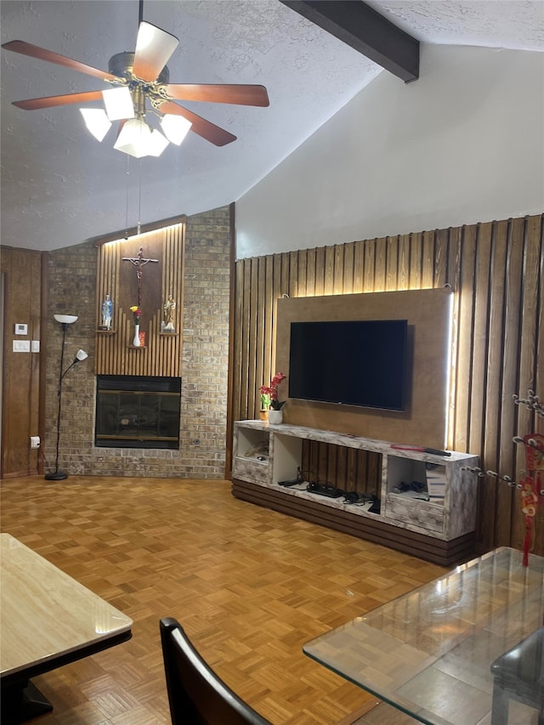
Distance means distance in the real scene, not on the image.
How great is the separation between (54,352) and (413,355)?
3.91m

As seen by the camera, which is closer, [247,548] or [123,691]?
[123,691]

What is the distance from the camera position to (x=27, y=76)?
10.5ft

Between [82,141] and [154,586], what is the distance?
3134 millimetres

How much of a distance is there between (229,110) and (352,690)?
394 centimetres

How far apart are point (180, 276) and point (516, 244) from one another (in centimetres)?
352

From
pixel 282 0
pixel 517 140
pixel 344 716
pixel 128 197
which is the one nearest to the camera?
pixel 344 716

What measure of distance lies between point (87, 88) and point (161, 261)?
261 cm

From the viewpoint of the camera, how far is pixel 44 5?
273 cm

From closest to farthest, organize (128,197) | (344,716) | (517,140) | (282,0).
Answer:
(344,716)
(282,0)
(517,140)
(128,197)

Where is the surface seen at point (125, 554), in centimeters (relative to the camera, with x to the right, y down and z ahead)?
(-100, 130, 362)

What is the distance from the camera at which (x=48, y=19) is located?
9.32ft

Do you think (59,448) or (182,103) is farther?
(59,448)

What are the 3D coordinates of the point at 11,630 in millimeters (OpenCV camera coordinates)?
(-810, 833, 1660)

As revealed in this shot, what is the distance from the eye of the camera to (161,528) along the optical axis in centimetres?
420

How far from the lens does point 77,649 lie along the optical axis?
5.22ft

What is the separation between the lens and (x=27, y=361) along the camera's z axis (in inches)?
229

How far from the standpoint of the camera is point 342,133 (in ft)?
15.8

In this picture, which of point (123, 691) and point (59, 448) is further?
point (59, 448)

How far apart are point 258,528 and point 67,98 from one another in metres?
3.24

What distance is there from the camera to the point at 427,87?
414cm

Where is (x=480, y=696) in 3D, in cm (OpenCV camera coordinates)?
(51, 82, 132)

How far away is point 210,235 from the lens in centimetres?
591
